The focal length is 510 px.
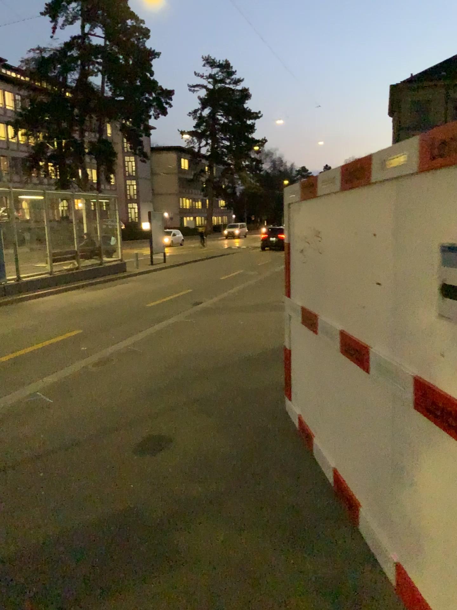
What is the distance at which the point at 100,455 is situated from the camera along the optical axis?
13.1 ft

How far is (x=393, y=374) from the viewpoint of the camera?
242 cm

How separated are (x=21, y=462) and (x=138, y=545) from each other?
4.89 ft

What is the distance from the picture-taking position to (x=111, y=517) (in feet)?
10.4

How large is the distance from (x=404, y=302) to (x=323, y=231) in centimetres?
132

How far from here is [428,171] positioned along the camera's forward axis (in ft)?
6.52

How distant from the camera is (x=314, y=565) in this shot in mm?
2650

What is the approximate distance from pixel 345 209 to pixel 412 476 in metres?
1.54

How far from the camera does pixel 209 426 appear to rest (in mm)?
4500

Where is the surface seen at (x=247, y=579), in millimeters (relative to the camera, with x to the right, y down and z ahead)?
(102, 1426, 2570)

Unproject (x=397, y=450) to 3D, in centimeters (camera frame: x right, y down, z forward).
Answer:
(80, 72, 239)

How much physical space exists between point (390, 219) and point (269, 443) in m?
2.40

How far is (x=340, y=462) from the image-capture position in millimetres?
3281

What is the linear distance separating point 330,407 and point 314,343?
1.76 ft

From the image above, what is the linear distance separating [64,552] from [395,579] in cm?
177

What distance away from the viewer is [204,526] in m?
3.03

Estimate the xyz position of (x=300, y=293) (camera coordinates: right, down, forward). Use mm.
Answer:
(582, -42, 4066)

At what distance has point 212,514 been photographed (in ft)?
10.3
